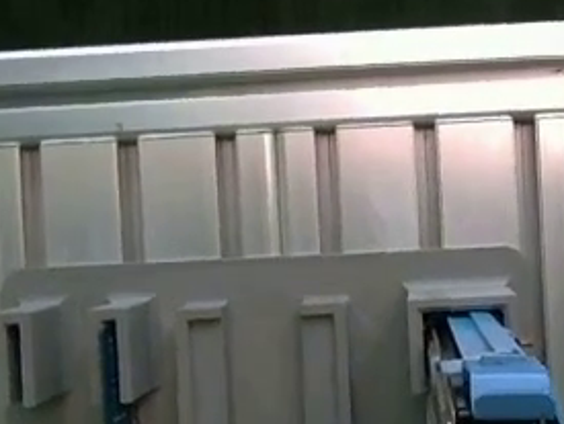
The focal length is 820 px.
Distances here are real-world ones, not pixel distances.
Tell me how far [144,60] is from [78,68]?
0.087 feet

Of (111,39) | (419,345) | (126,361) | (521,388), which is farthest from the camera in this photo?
(111,39)

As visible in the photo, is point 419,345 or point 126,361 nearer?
point 419,345

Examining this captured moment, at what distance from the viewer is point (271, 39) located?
0.33 m

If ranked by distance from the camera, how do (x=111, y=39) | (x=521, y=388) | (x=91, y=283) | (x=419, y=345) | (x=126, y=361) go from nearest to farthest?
(x=521, y=388) < (x=419, y=345) < (x=126, y=361) < (x=91, y=283) < (x=111, y=39)

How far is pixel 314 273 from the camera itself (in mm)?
317

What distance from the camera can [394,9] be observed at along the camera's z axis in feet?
3.69

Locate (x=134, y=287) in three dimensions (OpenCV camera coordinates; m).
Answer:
(-0.056, 0.029, 0.329)

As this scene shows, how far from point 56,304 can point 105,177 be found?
53 millimetres

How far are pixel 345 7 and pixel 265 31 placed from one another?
0.12 metres

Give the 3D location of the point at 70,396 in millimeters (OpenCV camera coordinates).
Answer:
(-81, 72, 333)

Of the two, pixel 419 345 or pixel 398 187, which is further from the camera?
pixel 398 187

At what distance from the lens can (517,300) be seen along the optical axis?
30.5 cm

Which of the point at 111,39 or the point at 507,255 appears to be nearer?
the point at 507,255

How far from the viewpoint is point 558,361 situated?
308mm

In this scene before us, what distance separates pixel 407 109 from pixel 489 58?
0.04 meters

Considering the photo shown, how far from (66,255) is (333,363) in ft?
0.38

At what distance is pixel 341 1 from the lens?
1137mm

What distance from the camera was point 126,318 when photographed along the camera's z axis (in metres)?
0.31

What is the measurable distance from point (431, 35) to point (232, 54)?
0.08m

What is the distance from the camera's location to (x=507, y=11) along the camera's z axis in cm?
110.2

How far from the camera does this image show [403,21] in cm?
112.4

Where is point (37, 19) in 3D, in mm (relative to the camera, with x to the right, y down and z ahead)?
(-337, -271, 1205)
